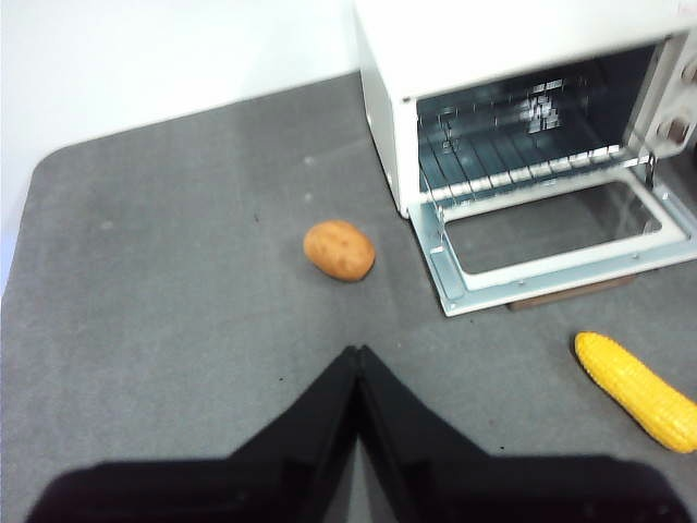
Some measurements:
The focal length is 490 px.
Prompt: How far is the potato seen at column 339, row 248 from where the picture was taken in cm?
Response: 56.1

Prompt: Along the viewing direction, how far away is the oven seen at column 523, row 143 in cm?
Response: 64.9

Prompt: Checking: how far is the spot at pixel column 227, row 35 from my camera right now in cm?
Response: 75.6

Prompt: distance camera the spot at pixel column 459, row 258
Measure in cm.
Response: 59.5

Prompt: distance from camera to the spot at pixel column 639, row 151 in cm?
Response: 59.4

